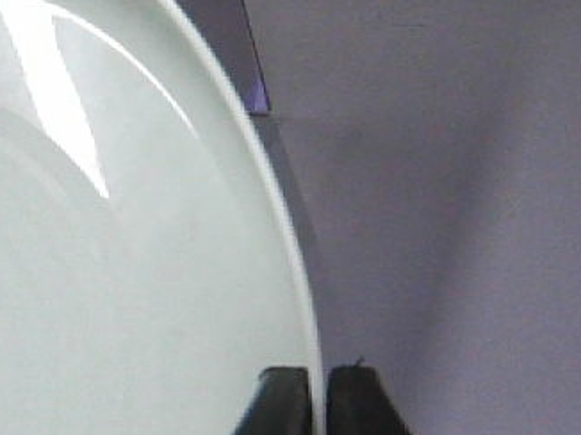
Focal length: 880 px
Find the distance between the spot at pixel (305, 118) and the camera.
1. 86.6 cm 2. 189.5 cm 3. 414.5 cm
2.
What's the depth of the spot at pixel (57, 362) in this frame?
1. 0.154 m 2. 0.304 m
1.
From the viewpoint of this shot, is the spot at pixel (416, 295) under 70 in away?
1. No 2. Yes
2.
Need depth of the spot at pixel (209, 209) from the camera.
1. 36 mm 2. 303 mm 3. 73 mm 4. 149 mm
4.
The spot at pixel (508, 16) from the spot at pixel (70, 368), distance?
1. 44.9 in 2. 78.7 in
2.
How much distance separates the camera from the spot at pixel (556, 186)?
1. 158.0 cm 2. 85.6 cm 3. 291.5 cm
1.
